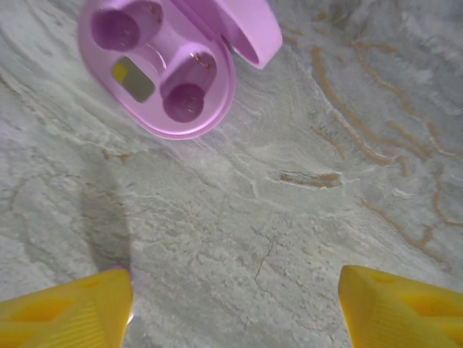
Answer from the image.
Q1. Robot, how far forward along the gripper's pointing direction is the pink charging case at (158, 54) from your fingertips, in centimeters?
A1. 3.1 cm

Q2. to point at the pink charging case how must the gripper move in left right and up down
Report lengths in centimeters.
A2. Left: 2.5 cm, up: 6.8 cm

